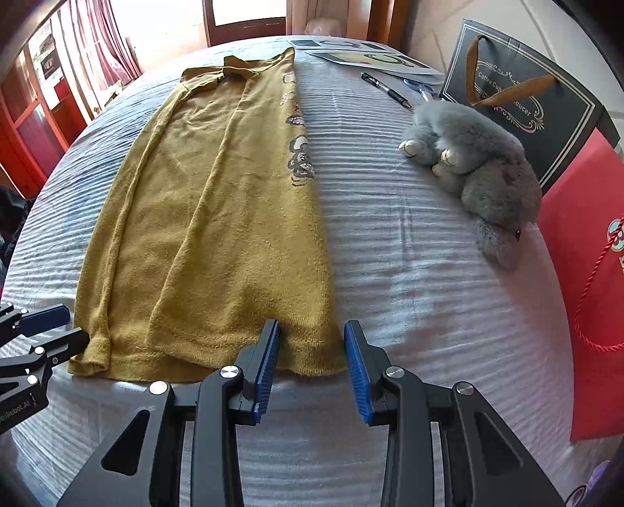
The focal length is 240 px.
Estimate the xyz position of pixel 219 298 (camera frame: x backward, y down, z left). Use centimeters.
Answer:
(-13.2, 1.8, 5.2)

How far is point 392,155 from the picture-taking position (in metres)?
0.207

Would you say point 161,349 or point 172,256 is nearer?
point 161,349

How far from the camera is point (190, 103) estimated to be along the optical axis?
10.32 inches

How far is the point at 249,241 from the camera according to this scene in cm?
14.9

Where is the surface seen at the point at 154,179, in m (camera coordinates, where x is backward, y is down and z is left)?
(-0.188, -0.084, 0.151)

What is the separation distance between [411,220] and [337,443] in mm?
157

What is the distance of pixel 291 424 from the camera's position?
10.7 cm

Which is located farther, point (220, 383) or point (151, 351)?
point (151, 351)

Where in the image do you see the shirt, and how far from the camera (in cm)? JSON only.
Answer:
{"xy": [218, 218], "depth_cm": 15.8}

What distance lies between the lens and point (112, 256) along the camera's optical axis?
0.477 ft

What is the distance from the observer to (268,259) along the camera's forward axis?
0.467 feet

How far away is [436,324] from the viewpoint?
0.438ft

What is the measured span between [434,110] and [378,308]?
0.634 ft

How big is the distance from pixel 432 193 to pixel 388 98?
0.670ft

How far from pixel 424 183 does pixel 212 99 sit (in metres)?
0.306

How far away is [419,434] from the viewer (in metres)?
0.048

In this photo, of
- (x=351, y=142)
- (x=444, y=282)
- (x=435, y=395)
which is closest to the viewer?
(x=435, y=395)
